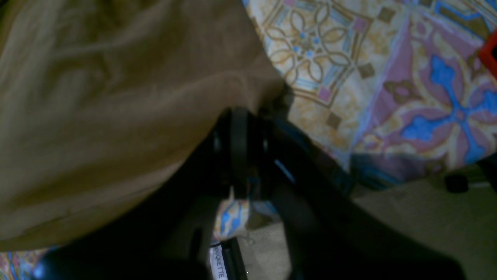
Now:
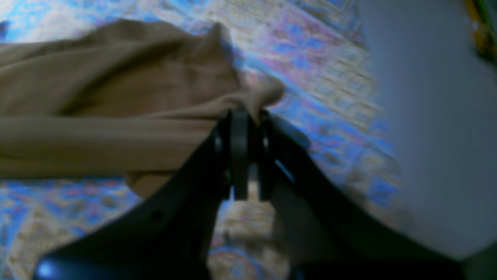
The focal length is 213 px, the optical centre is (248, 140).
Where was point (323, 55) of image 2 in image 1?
out of view
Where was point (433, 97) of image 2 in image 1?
out of view
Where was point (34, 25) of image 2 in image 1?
out of view
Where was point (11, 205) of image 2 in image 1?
out of view
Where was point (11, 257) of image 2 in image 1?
out of view
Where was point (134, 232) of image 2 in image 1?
on the gripper
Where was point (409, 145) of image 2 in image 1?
out of view
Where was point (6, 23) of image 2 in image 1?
out of view
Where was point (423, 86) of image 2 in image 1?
out of view
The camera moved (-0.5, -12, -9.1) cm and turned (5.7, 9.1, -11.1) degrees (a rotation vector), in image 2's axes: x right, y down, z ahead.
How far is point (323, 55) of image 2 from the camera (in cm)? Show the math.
Match in image 1: out of view, so can't triangulate
Depth by eye ≈ 26.0 cm
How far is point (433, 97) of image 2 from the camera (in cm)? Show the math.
Match in image 1: out of view, so can't triangulate
Depth by eye ≈ 25.7 cm
